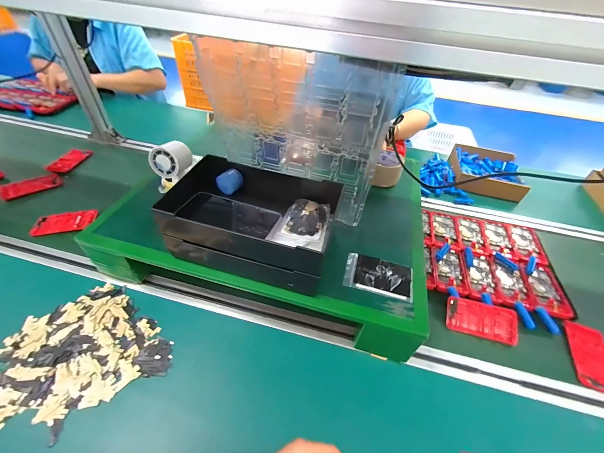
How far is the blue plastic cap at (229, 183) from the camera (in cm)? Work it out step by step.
Edge pixels: (219, 189), (241, 173)
True span ≈ 4.9 cm
Span in the image = √((241 - 219)² + (189 - 173)²) = 27 px
Focal length ≈ 280 px
Depth = focal length · true span / span in the image = 280 · 4.9 / 27 = 50.8 cm
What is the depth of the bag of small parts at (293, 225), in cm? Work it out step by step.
Edge pixels: (265, 237), (323, 250)
True span ≈ 9.7 cm
Span in the image = √((323 - 265)² + (250 - 237)²) = 59 px
Depth = focal length · true span / span in the image = 280 · 9.7 / 59 = 46.0 cm
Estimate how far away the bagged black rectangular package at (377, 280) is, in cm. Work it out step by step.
Edge pixels: (345, 268), (412, 285)
True span ≈ 11.6 cm
Span in the image = √((412 - 345)² + (285 - 268)²) = 69 px
Depth = focal length · true span / span in the image = 280 · 11.6 / 69 = 47.1 cm
